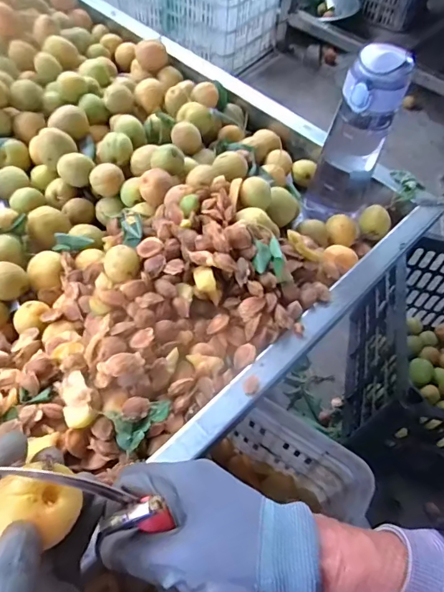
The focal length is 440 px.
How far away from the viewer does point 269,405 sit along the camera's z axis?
1.851ft

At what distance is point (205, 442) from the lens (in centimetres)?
34.7

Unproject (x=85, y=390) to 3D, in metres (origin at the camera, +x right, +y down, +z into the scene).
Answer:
(-0.109, 0.075, 0.351)

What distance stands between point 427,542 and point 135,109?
59.4 centimetres

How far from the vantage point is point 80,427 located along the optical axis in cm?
34.1

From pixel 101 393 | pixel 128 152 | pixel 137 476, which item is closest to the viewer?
pixel 137 476

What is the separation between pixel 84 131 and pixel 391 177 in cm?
40.2

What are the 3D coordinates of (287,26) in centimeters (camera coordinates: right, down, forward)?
(25.1, -104.0, 169.8)

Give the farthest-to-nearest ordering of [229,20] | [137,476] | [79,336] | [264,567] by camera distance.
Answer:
[229,20], [79,336], [137,476], [264,567]

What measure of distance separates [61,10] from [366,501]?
0.912m

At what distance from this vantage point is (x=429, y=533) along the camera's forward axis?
26.6cm

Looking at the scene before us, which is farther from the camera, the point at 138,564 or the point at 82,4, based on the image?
the point at 82,4

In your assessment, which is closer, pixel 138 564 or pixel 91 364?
pixel 138 564

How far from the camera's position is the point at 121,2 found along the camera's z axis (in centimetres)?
159.4

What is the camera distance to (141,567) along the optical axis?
240mm

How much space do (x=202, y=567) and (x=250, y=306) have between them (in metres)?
0.223

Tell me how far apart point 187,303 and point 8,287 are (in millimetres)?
188

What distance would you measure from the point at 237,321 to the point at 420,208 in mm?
284

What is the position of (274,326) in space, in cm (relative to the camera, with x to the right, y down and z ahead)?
(4.9, 2.9, 40.7)

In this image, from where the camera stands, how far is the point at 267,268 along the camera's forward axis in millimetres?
419

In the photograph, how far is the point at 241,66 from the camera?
1610 millimetres

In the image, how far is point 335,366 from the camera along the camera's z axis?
0.930m

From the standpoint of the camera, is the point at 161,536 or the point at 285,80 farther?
the point at 285,80
